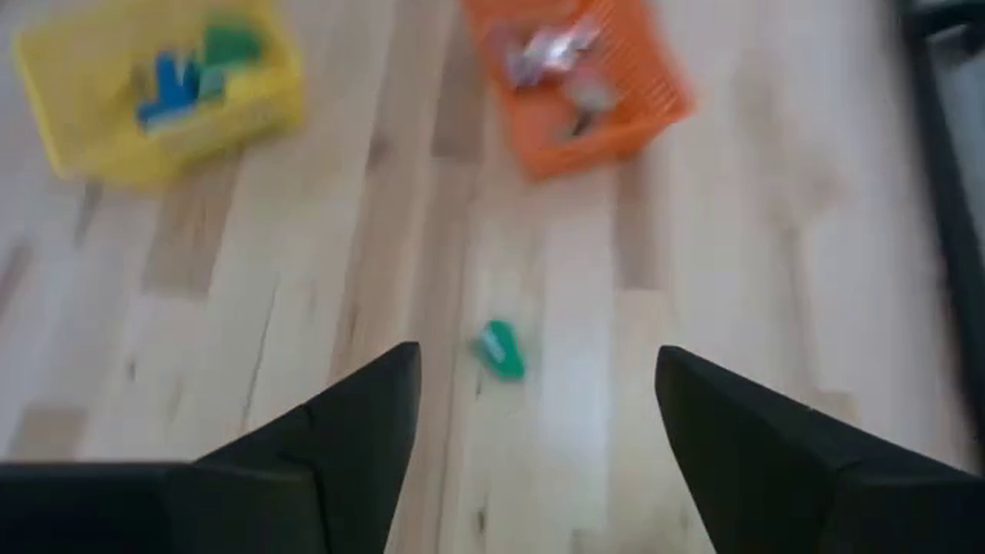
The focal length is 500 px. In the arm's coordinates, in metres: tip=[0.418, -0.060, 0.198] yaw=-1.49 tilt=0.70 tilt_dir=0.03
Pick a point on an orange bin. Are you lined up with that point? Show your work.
Orange bin: at (637, 66)
Going straight down, the gripper lands at: (495, 423)
Offset right in the image ≈ 0.096 m
Offset up in the image ≈ 0.234 m
Image right, in the arm's axes = (cos(yaw), sin(yaw)) = (cos(-1.49), sin(-1.49)) = (0.081, -0.997)
Image up, in the arm's axes = (-sin(yaw), cos(yaw)) = (0.997, 0.081)
Move = offset right * image right + offset up * image up = 0.096 * (0.081, -0.997) + 0.234 * (0.997, 0.081) = (0.241, -0.077) m
Goal = tip + move = (0.418, -0.060) + (0.241, -0.077) = (0.659, -0.137) m
Length of the move = sqrt(0.241^2 + (-0.077)^2) = 0.253 m
Lined up (within 0.02 m)? 0.253 >= 0.02, so no
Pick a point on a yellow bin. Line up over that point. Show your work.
Yellow bin: at (83, 53)
Going straight down, the gripper lands at: (495, 423)
Offset right in the image ≈ -0.282 m
Offset up in the image ≈ 0.237 m
Image right, in the arm's axes = (cos(yaw), sin(yaw)) = (cos(-1.49), sin(-1.49)) = (0.081, -0.997)
Image up, in the arm's axes = (-sin(yaw), cos(yaw)) = (0.997, 0.081)
Move = offset right * image right + offset up * image up = -0.282 * (0.081, -0.997) + 0.237 * (0.997, 0.081) = (0.213, 0.300) m
Goal = tip + move = (0.418, -0.060) + (0.213, 0.300) = (0.631, 0.240) m
Length of the move = sqrt(0.213^2 + 0.300^2) = 0.368 m
Lined up before the move (within 0.02 m)? 0.368 >= 0.02, so no
